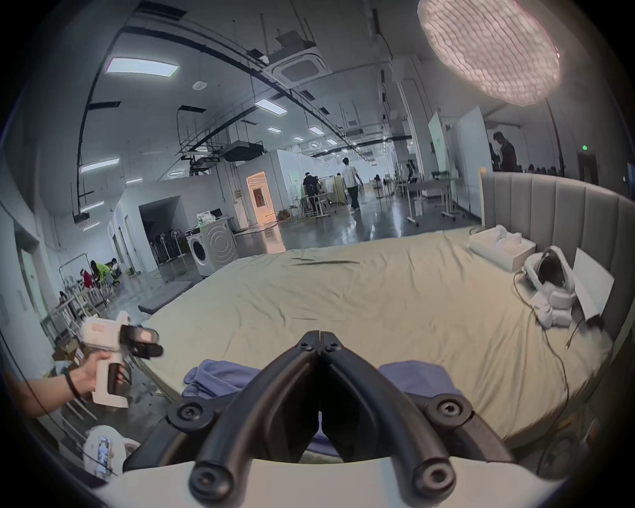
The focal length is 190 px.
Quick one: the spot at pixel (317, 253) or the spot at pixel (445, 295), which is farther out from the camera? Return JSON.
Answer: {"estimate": "spot at pixel (317, 253)"}
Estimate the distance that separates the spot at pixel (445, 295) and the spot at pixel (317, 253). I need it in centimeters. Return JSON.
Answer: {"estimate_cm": 80.6}
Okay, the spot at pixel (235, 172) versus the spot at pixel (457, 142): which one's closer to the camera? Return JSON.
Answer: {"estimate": "spot at pixel (457, 142)"}
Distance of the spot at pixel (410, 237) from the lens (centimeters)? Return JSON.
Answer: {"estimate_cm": 105.8}
